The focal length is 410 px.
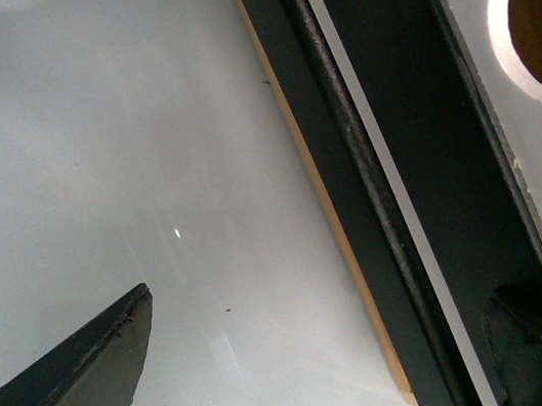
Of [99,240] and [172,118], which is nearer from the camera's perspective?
[99,240]

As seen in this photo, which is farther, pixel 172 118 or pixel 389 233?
pixel 172 118

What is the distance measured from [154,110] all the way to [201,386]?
0.508ft

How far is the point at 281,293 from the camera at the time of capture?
24.8 centimetres

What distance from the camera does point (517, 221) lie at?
0.087 m

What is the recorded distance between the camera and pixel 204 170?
0.241 meters

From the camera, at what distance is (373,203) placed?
0.285ft

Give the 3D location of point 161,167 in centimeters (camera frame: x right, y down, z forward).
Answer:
(-6.1, -2.0, 23.1)

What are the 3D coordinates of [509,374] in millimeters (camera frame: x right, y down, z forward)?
(53, 38, 88)

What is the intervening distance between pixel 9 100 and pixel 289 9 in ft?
0.584

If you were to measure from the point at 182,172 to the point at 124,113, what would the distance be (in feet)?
0.147

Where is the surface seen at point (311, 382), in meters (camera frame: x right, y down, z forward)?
(0.025, 0.110, 0.246)

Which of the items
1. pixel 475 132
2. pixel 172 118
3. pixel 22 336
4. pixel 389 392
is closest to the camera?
pixel 475 132

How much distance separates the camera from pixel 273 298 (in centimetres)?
24.5

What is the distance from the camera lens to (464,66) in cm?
8.6

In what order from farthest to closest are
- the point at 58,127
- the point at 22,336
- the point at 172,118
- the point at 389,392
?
1. the point at 389,392
2. the point at 172,118
3. the point at 58,127
4. the point at 22,336

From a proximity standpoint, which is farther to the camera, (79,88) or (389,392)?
(389,392)

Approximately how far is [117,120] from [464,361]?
20.3cm

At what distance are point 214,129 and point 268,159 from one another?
0.039m

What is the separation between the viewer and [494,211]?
9.0cm

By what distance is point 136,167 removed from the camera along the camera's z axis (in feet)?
0.740

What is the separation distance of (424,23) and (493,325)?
0.071 meters

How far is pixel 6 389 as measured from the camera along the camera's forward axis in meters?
0.067
